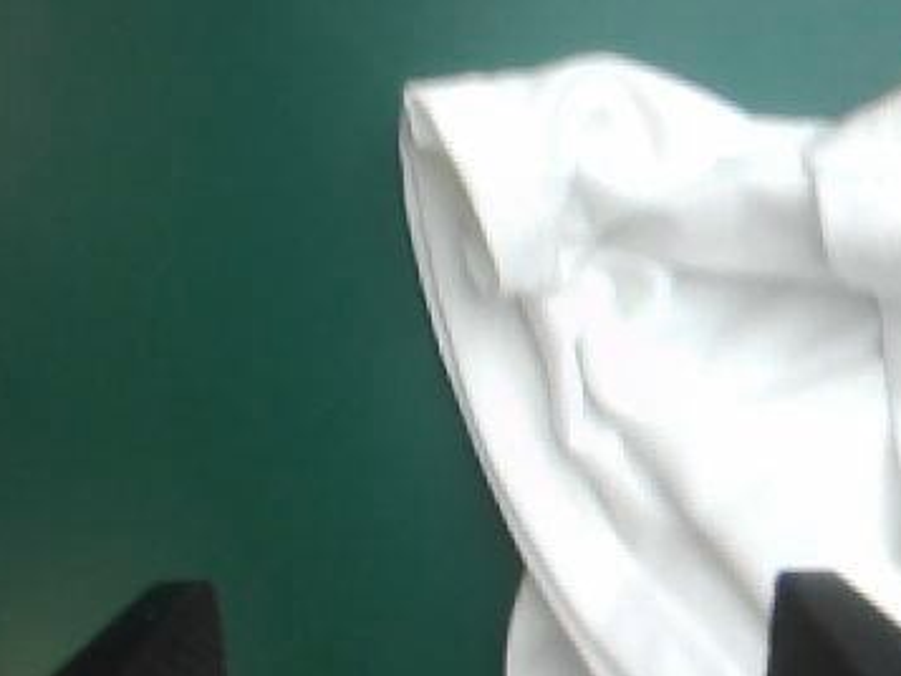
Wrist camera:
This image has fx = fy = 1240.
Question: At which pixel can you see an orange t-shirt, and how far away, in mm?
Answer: This photo doesn't show any orange t-shirt.

Question: Sideways distance, fingertips to the T-shirt seen at (899, 374)? Reply in plain English.
Answer: Compared with the fingertips, the T-shirt seen at (899, 374) sits off to the side by 105 millimetres right.

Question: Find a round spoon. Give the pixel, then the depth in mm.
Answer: No round spoon in view, so I can't say.

